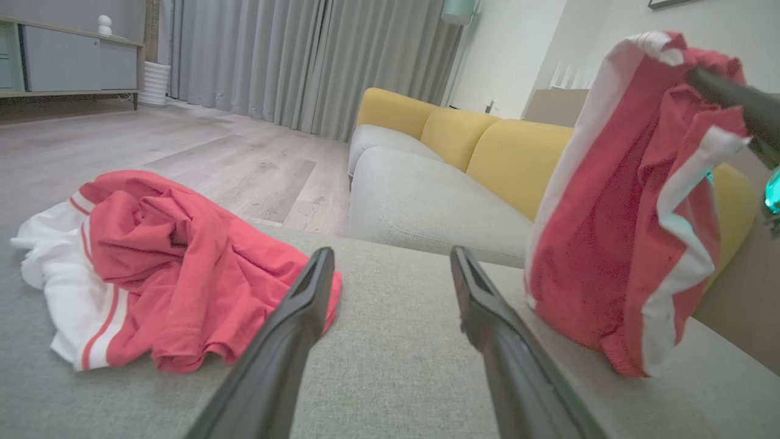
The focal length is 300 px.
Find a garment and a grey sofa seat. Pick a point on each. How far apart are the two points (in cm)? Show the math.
Garment: at (624, 253), depth ≈ 25.6 cm
Grey sofa seat: at (423, 209), depth ≈ 72.8 cm
Gap in the image plane ≈ 14.6 cm
Depth gap = 72.8 − 25.6 = 47.2 cm
Straight-line distance = √(gap in the image plane² + depth gap²) = √(14.6² + 47.2²) = 49.4 cm
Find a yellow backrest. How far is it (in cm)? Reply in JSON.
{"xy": [453, 130], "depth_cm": 199.5}
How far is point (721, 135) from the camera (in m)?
0.159
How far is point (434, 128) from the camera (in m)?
2.413
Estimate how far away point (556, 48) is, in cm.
168.3
